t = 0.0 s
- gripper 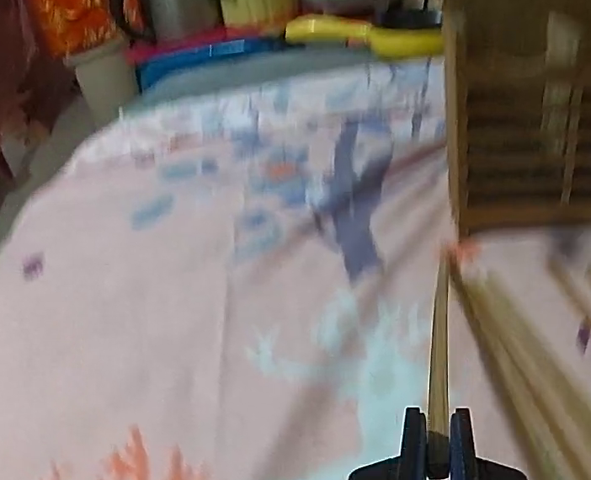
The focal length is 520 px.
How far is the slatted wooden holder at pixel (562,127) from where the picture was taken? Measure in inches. 11 inches
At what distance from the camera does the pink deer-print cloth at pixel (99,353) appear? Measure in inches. 12 inches
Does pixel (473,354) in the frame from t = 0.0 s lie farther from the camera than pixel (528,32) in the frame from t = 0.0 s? nope
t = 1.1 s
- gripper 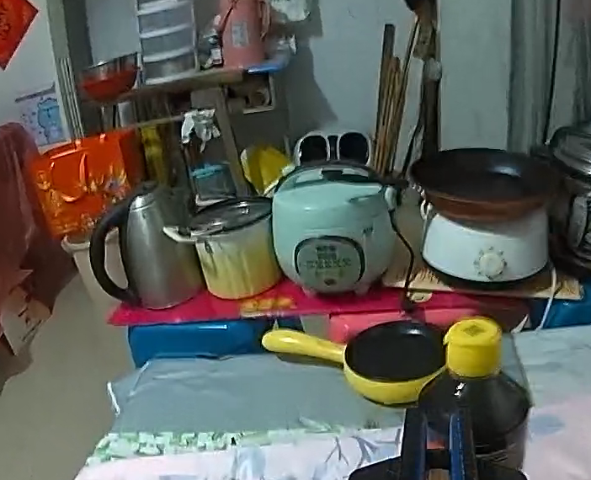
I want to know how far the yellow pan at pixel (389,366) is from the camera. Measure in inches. 26 inches
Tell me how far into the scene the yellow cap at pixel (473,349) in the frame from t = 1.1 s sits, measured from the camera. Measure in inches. 11 inches
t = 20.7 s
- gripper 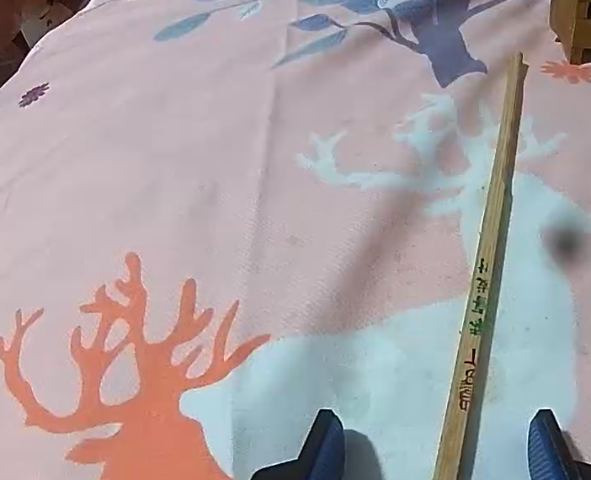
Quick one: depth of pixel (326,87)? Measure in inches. 9 inches
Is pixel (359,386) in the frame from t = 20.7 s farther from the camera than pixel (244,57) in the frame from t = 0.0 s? nope
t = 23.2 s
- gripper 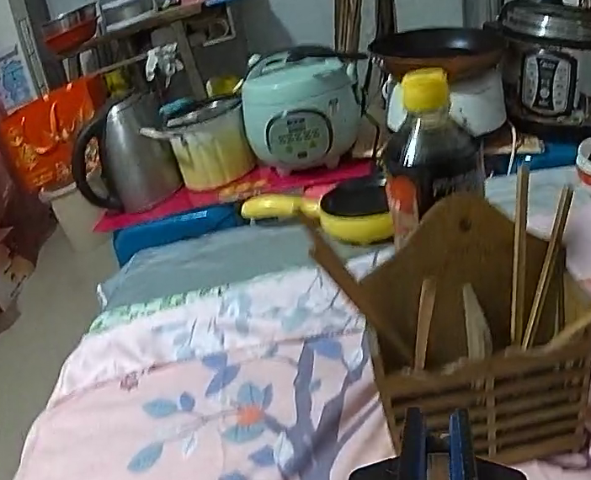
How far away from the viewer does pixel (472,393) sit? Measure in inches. 12 inches
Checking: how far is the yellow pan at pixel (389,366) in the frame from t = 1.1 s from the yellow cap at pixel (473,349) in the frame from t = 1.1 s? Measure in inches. 15 inches
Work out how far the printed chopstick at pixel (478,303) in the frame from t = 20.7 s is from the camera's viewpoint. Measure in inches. 6 inches
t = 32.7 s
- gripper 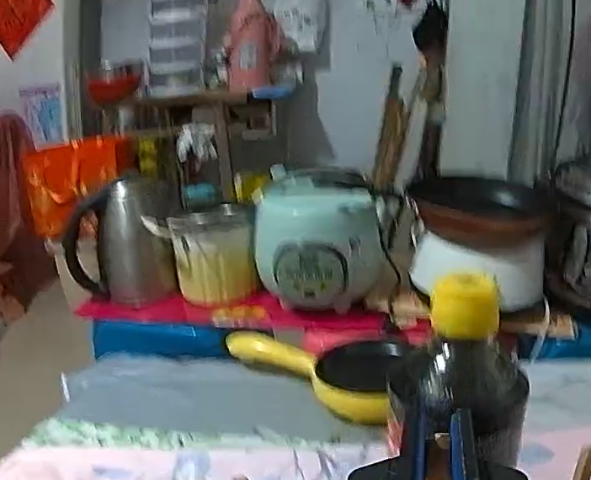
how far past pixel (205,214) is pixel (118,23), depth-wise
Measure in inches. 53 inches
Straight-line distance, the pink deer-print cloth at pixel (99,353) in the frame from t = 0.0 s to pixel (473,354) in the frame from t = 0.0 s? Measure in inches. 9 inches
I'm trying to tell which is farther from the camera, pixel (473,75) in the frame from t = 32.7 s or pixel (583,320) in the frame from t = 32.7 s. pixel (473,75) in the frame from t = 32.7 s
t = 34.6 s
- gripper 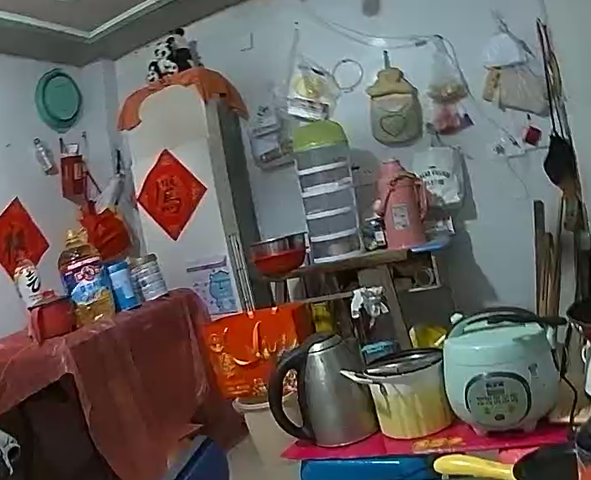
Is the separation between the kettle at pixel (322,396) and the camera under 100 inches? yep
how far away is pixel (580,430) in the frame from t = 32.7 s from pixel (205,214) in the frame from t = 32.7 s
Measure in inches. 26 inches
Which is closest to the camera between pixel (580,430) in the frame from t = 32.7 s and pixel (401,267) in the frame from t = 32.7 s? pixel (580,430) in the frame from t = 32.7 s
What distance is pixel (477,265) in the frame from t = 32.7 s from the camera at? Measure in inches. 29 inches
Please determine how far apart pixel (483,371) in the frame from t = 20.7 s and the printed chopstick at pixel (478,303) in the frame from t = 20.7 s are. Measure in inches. 1 inch
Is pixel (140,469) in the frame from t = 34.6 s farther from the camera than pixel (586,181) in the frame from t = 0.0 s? yep
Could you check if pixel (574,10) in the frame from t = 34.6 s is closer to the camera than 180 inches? yep
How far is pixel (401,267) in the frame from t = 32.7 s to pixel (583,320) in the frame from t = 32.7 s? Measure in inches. 13 inches
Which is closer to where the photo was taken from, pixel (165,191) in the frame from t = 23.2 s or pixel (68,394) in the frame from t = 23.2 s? pixel (68,394) in the frame from t = 23.2 s
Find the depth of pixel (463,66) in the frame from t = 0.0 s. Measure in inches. 10 inches
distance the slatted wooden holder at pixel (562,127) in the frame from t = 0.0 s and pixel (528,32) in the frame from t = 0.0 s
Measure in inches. 3 inches
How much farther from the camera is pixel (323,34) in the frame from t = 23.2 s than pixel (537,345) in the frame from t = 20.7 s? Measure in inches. 87 inches
